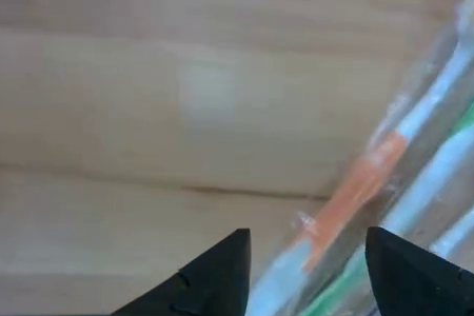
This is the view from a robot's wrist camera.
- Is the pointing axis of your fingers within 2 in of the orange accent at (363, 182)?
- Yes.
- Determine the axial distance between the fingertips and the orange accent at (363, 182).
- 1.2 in.
